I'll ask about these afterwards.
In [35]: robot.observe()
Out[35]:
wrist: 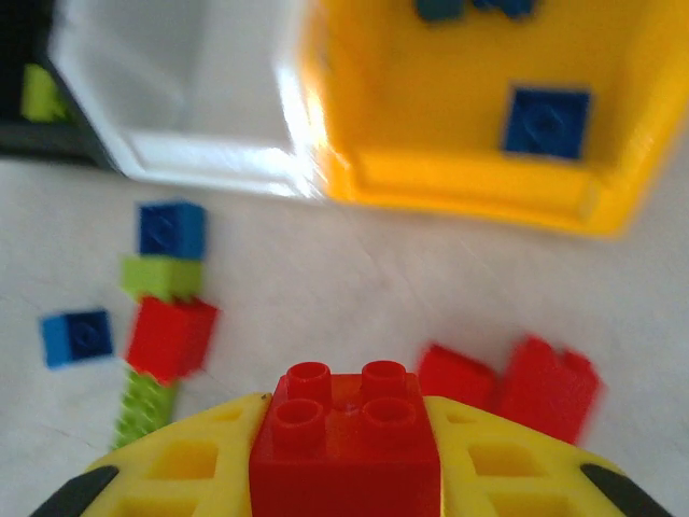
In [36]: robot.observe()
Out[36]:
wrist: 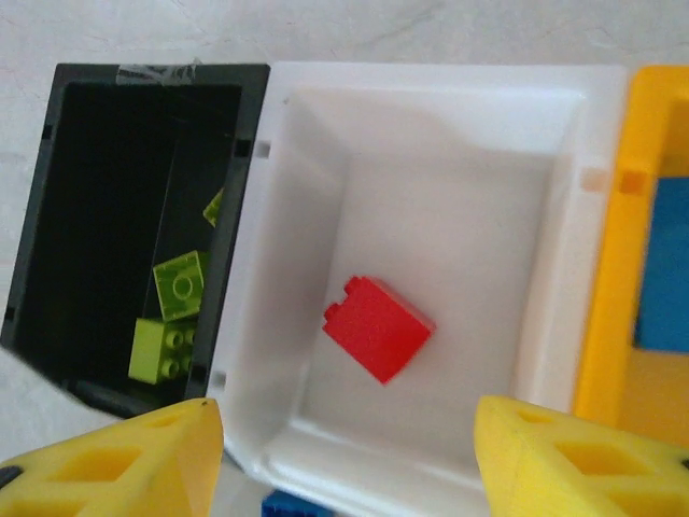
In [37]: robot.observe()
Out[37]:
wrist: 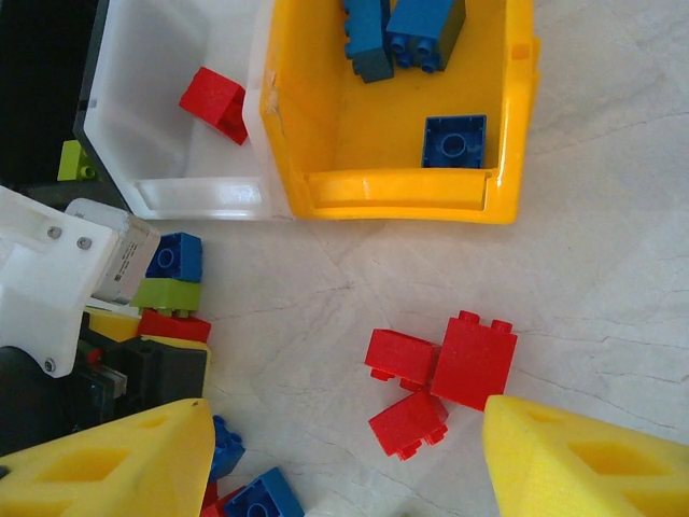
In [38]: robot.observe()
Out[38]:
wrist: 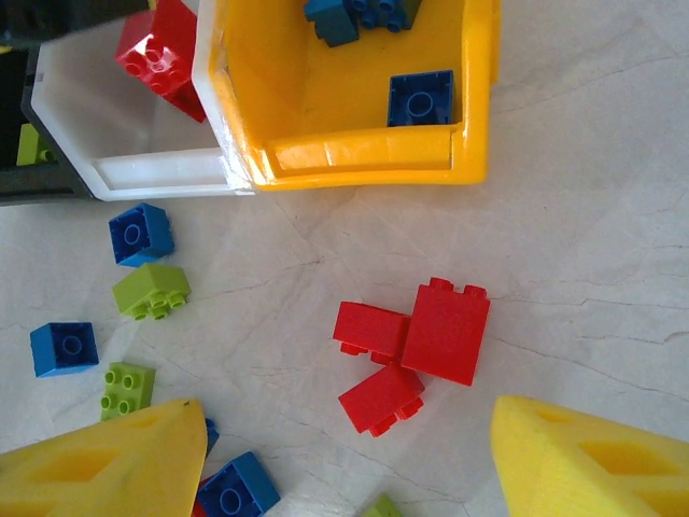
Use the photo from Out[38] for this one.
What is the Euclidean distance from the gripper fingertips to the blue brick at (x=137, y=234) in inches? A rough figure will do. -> 9in.
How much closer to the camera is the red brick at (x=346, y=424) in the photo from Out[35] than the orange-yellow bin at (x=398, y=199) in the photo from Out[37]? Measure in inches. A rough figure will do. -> 6in.
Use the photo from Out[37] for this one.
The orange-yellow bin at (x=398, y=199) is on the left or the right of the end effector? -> Right.
